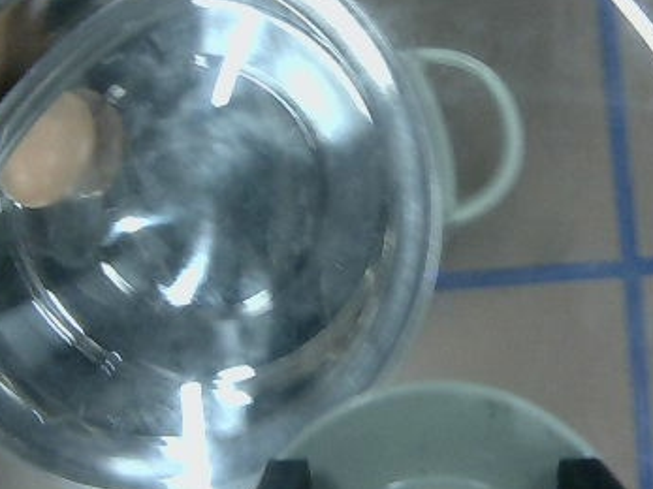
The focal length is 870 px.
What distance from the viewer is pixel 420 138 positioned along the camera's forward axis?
0.321 metres

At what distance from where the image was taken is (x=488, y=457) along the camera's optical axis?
0.147m

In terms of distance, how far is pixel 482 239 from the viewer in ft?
1.578

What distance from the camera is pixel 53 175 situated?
365 mm

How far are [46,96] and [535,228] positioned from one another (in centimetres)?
33.1

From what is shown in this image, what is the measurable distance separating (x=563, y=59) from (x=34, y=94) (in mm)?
337

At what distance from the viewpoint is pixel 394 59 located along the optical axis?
1.028ft

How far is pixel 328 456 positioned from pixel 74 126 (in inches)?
9.75

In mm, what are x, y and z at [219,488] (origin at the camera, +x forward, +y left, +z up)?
(340, 40, -92)

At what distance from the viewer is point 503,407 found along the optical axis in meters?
0.151

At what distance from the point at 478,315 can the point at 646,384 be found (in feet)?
0.329

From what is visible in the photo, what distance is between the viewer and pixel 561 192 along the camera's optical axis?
47.2cm

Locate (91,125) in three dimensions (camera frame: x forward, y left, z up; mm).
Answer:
(362, 97, 50)

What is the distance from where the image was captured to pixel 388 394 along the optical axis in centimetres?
15.3

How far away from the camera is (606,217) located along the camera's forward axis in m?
0.470

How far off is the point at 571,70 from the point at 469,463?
360 millimetres

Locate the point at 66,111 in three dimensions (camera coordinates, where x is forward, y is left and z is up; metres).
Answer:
(0.354, 0.105, 0.054)

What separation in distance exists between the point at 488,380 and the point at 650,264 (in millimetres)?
111
